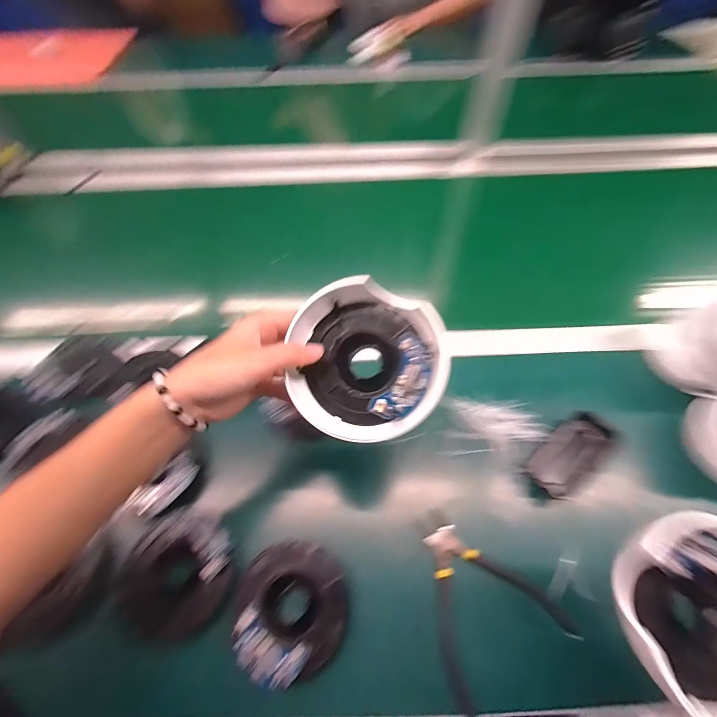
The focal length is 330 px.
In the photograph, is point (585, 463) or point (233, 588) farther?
point (585, 463)

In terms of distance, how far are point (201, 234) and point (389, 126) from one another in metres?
0.944

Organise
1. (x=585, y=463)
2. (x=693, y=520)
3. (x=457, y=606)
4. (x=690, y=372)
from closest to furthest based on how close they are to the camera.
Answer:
(x=693, y=520) → (x=457, y=606) → (x=585, y=463) → (x=690, y=372)

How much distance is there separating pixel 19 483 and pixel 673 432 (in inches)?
24.48

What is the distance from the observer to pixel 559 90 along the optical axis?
116.1 centimetres

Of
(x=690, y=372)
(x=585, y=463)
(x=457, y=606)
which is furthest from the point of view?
(x=690, y=372)

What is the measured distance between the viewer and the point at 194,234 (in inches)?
38.82

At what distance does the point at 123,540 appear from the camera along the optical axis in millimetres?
328

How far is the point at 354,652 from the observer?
297 mm

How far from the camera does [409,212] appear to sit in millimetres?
935

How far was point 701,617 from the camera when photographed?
223mm

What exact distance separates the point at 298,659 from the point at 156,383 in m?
0.254

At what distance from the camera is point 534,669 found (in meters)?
0.286

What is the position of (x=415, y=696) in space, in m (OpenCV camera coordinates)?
(0.049, 0.286, 0.279)

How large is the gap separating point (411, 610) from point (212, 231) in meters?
1.092

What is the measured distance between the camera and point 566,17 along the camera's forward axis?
3.272 feet

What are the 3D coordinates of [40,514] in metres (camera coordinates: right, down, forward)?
(-0.195, 0.096, 0.202)

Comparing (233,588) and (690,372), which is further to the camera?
(690,372)

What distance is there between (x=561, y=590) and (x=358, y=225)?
0.859 meters

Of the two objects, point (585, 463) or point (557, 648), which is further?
point (585, 463)

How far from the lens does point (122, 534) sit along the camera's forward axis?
330 millimetres

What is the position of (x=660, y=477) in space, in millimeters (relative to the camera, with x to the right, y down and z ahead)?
(365, 142, 396)

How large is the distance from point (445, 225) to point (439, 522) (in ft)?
2.775
